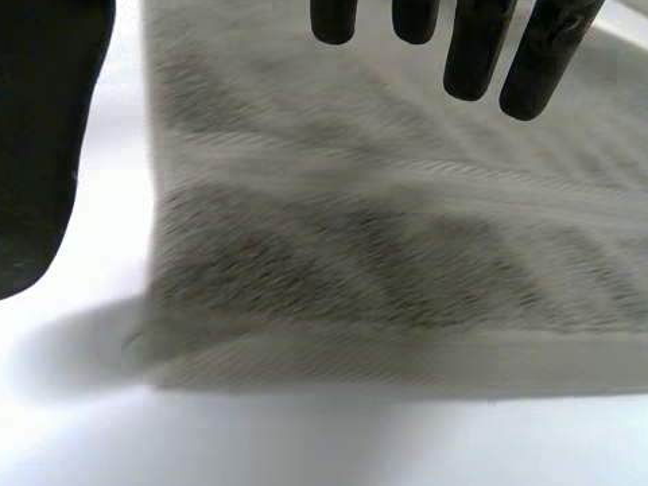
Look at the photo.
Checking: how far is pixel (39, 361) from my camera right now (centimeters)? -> I'd estimate 13.5 centimeters.
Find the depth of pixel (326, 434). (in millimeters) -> Looks like 139 millimeters.
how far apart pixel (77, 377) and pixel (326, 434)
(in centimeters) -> The distance is about 6.6 centimeters.
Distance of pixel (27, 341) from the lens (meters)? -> About 0.137 meters.
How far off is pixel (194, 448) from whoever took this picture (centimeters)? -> The camera is 13.2 centimeters from pixel (194, 448).
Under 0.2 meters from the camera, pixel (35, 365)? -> yes
